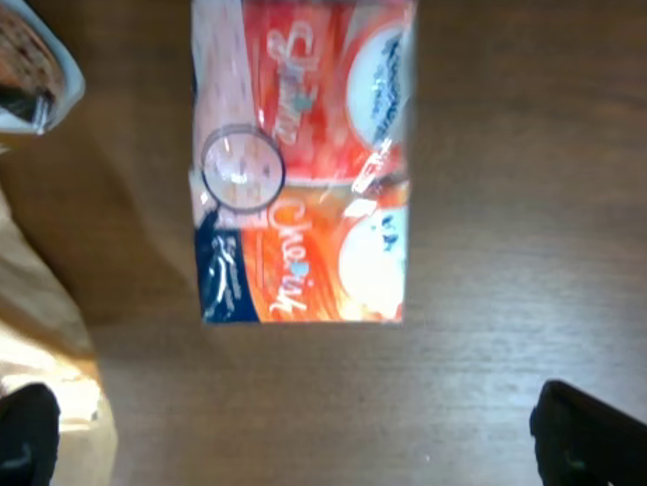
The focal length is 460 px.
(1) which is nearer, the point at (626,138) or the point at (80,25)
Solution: The point at (80,25).
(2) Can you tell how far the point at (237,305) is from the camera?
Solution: 15.9 cm.
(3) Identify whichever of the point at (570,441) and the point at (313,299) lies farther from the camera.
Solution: The point at (313,299).
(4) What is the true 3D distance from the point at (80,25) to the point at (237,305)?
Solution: 12.3 cm.
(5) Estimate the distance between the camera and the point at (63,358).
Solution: 17.6 cm.
